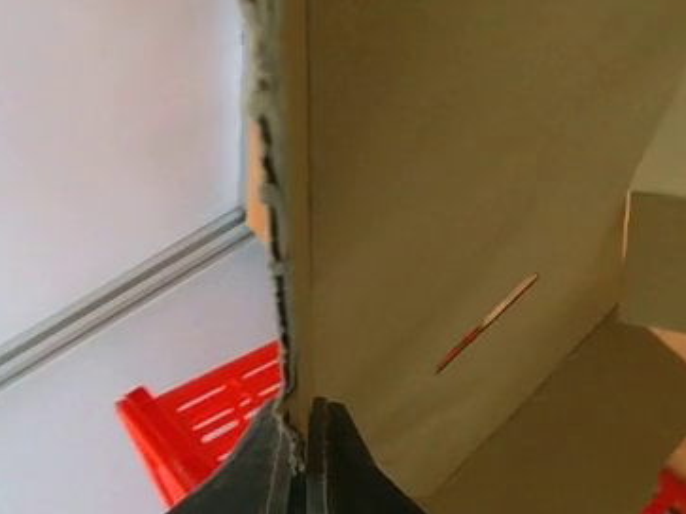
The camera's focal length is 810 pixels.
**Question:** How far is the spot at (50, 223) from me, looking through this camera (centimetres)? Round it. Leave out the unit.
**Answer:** 72

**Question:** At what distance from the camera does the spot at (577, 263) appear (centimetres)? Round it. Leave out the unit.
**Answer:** 30

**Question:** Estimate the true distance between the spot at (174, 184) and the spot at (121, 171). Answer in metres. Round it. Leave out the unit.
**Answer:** 0.08

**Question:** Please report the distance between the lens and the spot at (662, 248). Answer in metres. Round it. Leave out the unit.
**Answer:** 0.35

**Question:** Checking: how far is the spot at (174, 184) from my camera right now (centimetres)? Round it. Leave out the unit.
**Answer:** 80

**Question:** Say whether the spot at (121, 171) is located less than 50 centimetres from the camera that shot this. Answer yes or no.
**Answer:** No

